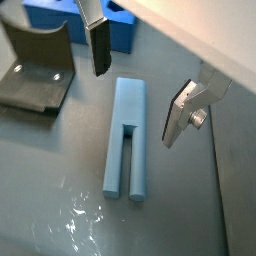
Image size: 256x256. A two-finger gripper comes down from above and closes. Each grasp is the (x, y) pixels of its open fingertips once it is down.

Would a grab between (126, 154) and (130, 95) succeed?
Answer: No

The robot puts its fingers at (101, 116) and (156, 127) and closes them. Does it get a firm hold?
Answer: Yes

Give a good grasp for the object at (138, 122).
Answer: [[104, 130], [151, 136]]

